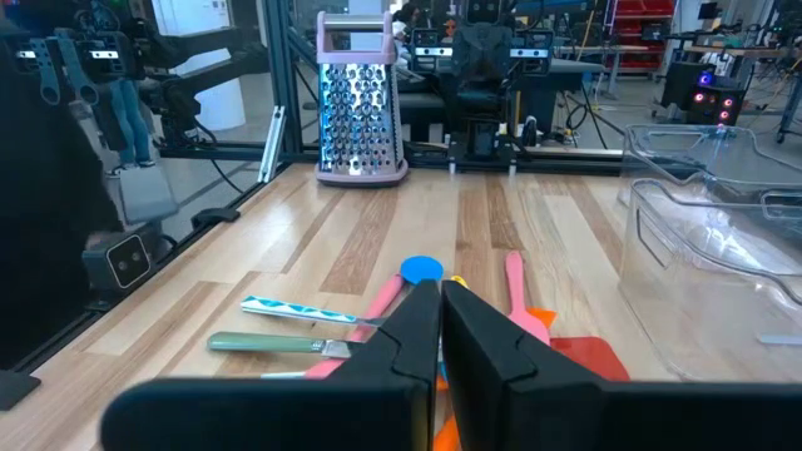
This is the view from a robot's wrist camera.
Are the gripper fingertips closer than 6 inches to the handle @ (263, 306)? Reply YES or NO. NO.
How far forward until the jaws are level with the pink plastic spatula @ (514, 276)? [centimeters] 28.1 centimeters forward.
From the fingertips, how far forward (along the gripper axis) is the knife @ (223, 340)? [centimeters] 18.3 centimeters in the pointing direction.
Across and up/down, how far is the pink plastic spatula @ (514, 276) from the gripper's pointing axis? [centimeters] Go 10.3 centimeters right and 13.7 centimeters down.
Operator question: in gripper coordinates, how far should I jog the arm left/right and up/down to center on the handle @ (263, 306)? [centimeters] Move the gripper 13.9 centimeters left and 14.0 centimeters down.
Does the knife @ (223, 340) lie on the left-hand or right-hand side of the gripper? The answer is left.
